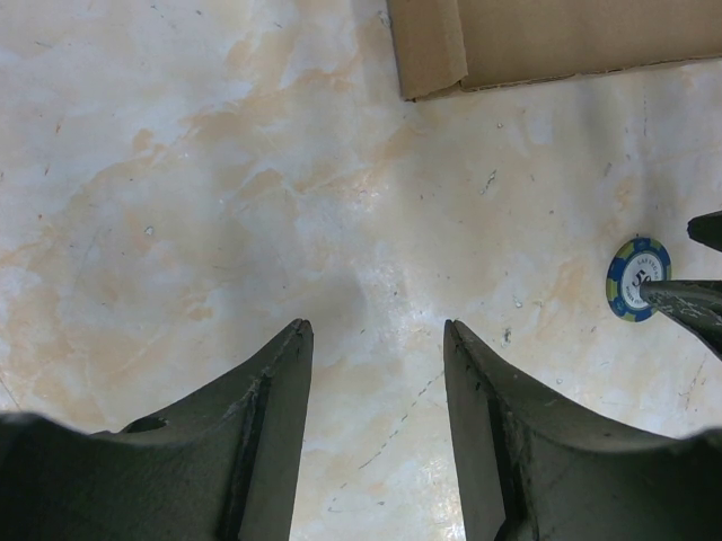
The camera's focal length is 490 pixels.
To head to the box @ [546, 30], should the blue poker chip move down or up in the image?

up

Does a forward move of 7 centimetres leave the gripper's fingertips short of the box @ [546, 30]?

yes

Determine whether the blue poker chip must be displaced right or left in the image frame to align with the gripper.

left

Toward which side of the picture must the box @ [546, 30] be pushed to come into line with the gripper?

left

